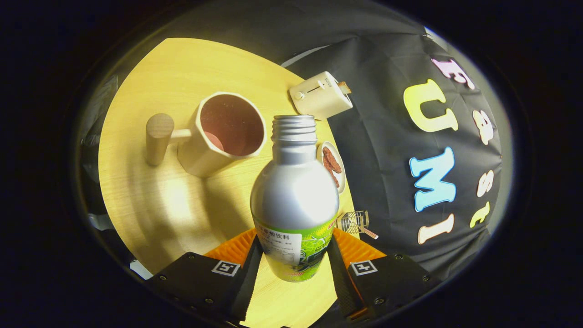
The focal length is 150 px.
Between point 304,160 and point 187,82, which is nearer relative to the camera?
point 304,160

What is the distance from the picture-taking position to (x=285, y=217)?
8.1 cm

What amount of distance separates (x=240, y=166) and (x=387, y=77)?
906mm

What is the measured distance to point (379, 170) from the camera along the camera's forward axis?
68.9 cm

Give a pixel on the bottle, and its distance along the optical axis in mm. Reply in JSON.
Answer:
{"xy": [294, 200], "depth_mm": 81}

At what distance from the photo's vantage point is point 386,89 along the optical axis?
1.915ft

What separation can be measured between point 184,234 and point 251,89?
1.347 ft

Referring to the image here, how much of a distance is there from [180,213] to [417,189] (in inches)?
35.41

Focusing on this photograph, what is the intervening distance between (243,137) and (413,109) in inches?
32.34

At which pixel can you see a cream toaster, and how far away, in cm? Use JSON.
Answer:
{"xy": [320, 95], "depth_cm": 41.2}

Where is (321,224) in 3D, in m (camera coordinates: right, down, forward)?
(0.016, 0.039, 0.087)

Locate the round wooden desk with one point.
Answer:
(150, 200)

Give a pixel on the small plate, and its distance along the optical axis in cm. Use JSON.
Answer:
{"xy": [337, 165], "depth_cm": 54.9}

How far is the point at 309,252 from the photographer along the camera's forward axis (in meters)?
0.096

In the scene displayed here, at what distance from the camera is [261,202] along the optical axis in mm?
87

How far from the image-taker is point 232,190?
9.15 inches

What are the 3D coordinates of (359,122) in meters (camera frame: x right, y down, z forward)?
(0.343, -0.290, 0.713)

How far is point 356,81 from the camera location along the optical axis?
2.183ft

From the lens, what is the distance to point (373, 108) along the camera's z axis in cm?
65.4

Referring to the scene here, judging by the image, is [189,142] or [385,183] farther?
[385,183]

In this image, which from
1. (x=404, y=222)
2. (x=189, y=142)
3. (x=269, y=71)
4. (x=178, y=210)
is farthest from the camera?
(x=404, y=222)
